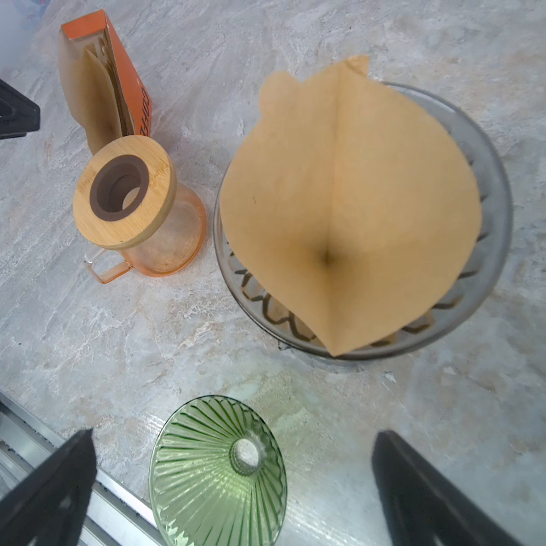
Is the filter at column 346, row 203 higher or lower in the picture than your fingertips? higher
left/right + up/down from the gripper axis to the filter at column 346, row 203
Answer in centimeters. right: 6.0 centimeters, up: 4.6 centimeters
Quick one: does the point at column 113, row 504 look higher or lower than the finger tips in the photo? lower
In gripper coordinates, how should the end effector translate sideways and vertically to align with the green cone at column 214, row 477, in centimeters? left: 1.5 centimeters, down: 16.3 centimeters
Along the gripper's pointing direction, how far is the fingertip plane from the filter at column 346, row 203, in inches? 3.8 inches
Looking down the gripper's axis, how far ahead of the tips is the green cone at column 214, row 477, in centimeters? 9.1 centimeters
